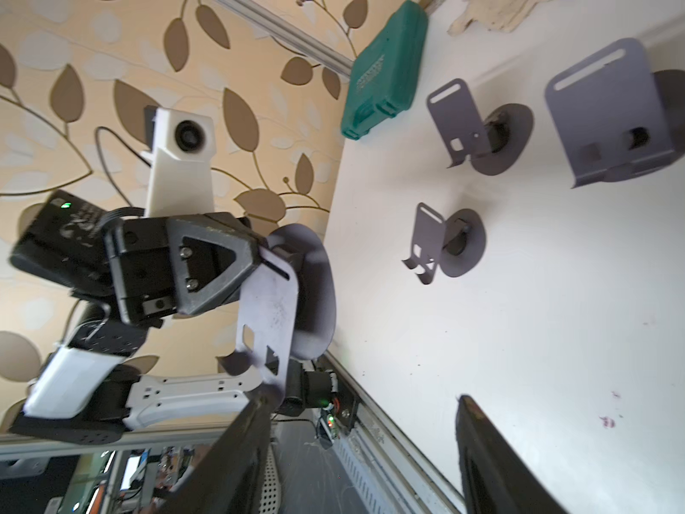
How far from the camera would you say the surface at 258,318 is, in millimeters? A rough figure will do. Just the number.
195
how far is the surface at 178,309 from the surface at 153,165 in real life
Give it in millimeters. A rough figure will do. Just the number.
105
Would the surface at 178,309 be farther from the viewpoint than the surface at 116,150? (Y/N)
N
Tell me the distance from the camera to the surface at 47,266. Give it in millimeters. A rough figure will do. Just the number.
261
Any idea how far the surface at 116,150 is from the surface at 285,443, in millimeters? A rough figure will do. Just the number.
789
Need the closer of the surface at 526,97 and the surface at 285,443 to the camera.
surface at 526,97
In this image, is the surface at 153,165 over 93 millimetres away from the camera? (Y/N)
Y
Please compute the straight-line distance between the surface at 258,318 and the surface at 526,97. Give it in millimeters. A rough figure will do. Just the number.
360
